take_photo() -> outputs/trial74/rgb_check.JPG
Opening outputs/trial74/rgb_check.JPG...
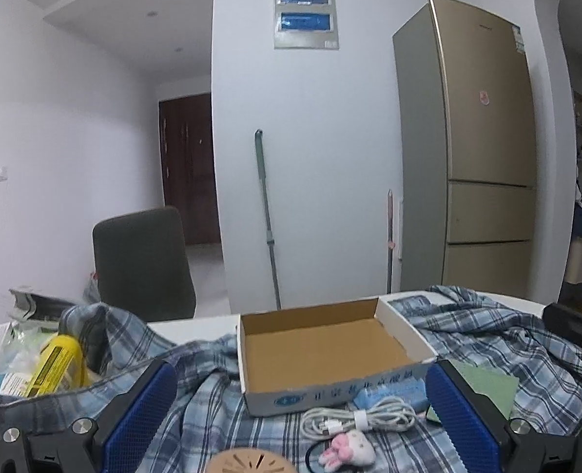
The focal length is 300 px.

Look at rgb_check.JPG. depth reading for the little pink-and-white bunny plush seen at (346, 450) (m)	0.22
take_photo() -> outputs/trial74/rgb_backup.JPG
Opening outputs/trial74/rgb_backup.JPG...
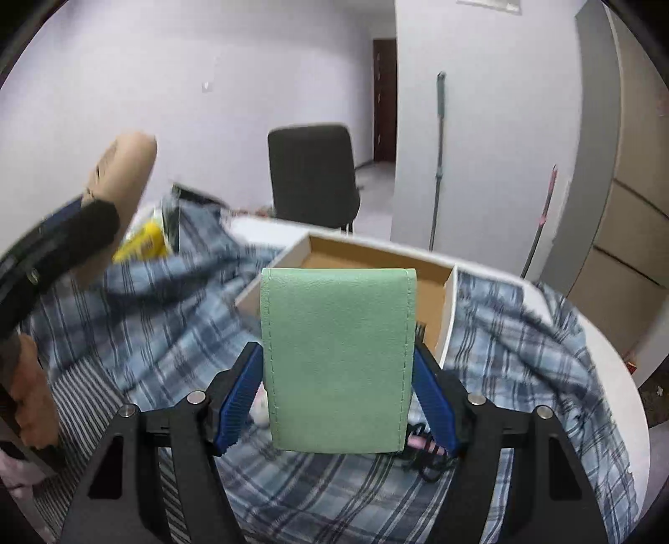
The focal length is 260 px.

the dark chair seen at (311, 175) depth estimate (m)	1.06
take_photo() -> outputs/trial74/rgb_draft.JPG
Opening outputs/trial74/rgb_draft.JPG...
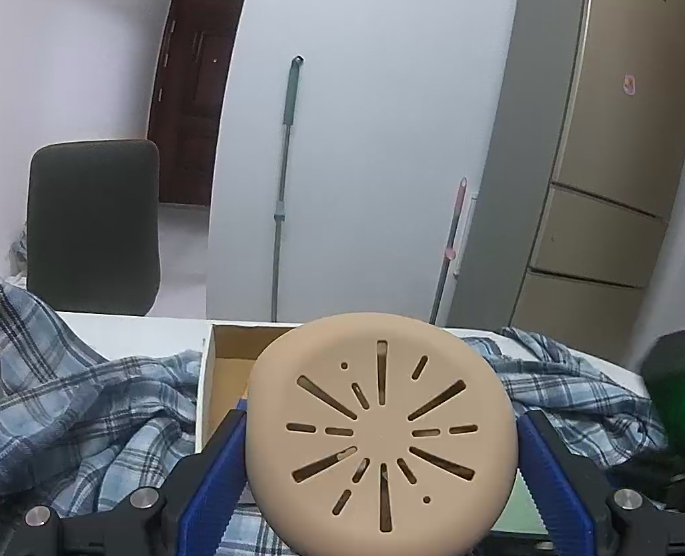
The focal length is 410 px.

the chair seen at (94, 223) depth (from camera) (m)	0.90
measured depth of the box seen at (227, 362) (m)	0.40
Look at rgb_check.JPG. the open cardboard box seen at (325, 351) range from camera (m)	0.42
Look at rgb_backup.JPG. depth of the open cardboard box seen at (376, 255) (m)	0.39
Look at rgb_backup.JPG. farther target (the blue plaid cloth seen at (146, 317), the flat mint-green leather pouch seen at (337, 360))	blue plaid cloth
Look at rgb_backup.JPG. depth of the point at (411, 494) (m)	0.16
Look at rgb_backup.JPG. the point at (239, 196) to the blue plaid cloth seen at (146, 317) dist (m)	1.92
